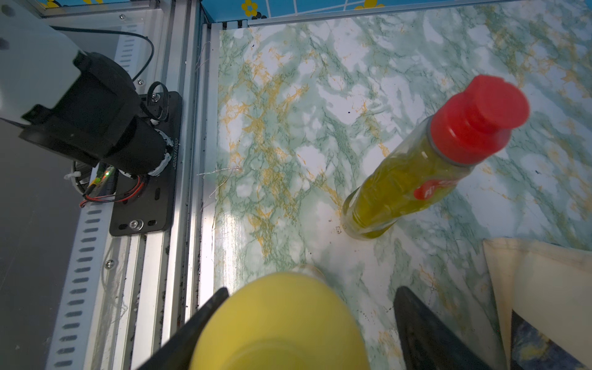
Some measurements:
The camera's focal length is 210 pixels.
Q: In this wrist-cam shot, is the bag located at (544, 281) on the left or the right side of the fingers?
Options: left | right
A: right
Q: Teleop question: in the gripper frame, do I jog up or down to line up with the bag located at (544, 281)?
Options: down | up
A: down
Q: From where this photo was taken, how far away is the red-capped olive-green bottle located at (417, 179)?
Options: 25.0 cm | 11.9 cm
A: 11.9 cm
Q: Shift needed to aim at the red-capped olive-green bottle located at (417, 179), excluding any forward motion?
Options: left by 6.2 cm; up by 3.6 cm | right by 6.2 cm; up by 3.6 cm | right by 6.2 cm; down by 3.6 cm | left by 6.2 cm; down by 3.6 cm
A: right by 6.2 cm; up by 3.6 cm
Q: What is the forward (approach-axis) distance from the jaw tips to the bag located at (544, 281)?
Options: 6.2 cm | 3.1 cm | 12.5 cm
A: 6.2 cm
